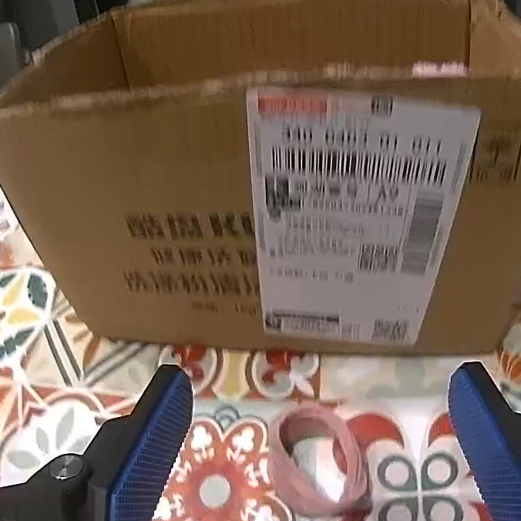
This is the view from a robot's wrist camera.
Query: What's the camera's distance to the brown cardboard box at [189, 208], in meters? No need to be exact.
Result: approx. 0.18m
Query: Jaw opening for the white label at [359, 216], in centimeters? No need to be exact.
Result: approx. 7cm
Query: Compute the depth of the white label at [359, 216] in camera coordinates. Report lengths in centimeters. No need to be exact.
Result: approx. 17cm
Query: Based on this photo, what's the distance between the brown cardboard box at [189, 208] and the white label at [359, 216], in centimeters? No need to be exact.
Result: approx. 6cm
